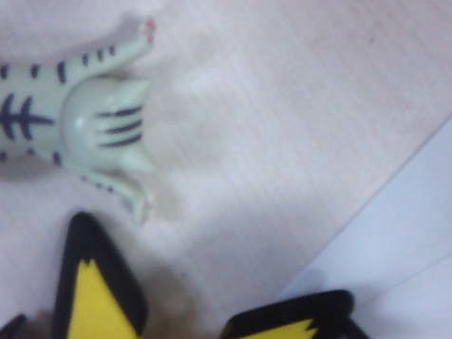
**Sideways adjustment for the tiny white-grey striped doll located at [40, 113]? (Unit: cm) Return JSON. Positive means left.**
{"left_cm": 3}

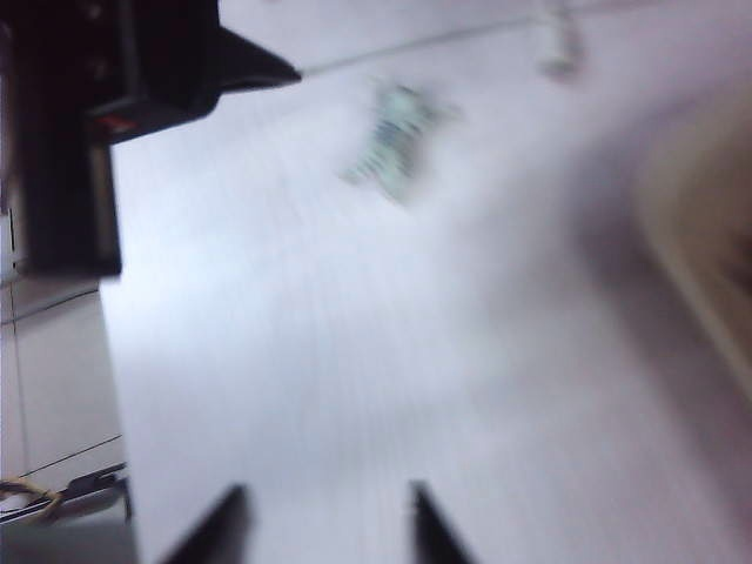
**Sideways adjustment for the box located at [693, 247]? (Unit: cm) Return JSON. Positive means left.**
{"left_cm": -13}

